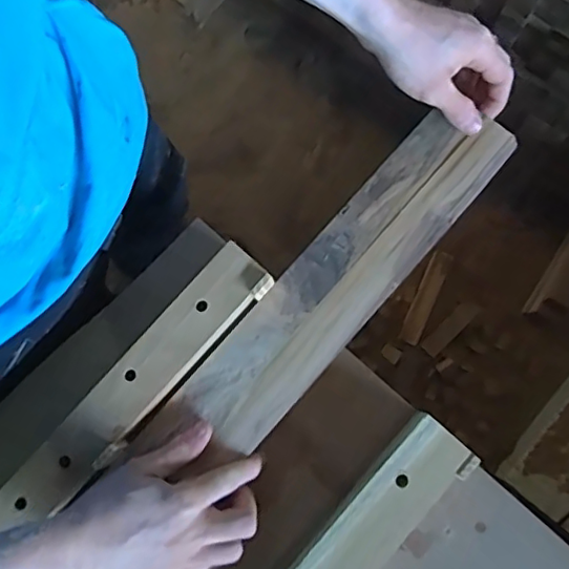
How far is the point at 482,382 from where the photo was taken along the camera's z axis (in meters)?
1.271

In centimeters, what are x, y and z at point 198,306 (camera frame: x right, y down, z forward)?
(-6.7, 1.7, 47.4)

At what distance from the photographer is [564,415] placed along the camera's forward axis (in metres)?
1.169

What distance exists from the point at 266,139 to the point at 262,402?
101.0cm

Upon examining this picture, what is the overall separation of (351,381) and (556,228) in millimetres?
1017

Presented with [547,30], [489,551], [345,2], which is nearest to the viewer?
[345,2]

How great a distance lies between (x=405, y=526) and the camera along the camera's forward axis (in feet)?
1.433

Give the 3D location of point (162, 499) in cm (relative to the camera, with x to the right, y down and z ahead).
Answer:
(-8.4, 14.8, 41.7)

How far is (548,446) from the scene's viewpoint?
3.766ft

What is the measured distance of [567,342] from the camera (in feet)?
4.164

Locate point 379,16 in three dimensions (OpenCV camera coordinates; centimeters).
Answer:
(6.8, -19.3, 43.4)

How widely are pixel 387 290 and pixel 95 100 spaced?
269 millimetres

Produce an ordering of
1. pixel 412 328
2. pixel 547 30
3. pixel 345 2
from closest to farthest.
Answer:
pixel 345 2
pixel 547 30
pixel 412 328

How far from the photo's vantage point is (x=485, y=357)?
128.7 cm

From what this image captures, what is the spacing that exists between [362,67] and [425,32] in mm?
984

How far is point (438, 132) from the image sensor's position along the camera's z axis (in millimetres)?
514

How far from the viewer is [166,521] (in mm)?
417

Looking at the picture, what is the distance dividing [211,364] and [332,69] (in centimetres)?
110.4

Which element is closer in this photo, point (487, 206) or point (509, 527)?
point (509, 527)

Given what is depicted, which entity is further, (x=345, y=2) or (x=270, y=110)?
(x=270, y=110)

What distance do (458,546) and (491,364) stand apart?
85.7 centimetres

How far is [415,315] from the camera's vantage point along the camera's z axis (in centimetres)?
131.3
